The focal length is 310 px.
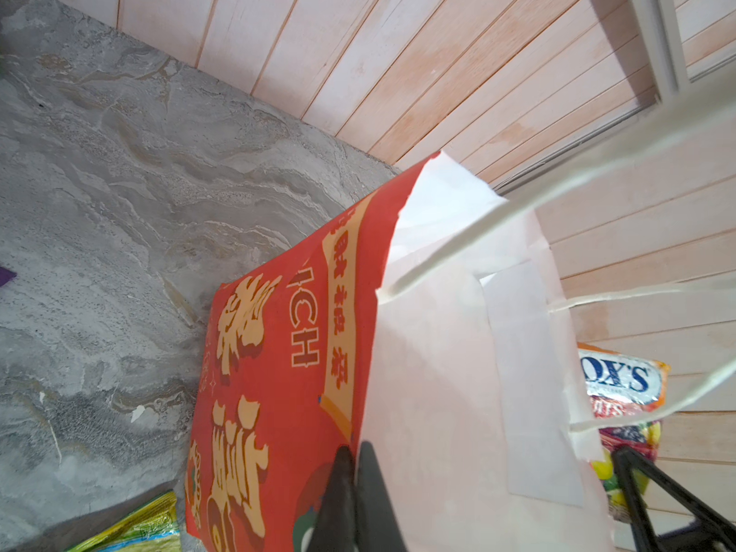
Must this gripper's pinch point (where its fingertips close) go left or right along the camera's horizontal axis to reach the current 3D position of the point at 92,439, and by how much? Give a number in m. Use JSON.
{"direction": "left", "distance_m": 0.208}

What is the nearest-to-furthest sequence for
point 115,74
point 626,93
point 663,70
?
point 115,74
point 663,70
point 626,93

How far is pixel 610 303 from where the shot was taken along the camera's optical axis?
59.1cm

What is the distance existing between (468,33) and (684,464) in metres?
0.681

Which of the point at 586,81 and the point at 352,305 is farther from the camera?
the point at 586,81

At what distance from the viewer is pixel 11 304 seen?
0.217 meters

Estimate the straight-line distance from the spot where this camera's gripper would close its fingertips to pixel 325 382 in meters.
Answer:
0.024

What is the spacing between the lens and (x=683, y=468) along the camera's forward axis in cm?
50.0

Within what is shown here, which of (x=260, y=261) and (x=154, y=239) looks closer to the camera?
(x=154, y=239)

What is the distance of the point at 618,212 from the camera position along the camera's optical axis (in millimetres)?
595

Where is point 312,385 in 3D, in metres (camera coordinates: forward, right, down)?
(0.102, -0.019, 0.034)

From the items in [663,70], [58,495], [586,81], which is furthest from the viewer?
[586,81]

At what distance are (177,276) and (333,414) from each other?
0.276m

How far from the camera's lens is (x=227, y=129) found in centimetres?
38.4

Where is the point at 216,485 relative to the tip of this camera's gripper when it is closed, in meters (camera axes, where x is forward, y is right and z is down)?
(0.069, -0.078, 0.053)

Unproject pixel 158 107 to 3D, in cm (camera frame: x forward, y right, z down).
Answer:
(33.3, -23.1, -17.2)

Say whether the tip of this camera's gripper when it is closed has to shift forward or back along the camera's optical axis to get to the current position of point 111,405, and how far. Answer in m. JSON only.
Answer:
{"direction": "forward", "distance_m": 0.146}

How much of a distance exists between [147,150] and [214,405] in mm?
268

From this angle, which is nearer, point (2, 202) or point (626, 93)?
point (2, 202)

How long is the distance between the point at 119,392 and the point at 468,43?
0.534 meters

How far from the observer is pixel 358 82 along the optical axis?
441mm

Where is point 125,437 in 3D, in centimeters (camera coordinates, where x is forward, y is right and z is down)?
(23.8, -19.6, 12.2)

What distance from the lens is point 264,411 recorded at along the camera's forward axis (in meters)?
0.126

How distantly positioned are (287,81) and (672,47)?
0.485m

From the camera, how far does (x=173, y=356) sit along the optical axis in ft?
0.906

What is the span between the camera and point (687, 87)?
0.475 m

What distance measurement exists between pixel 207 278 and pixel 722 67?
78.9 cm
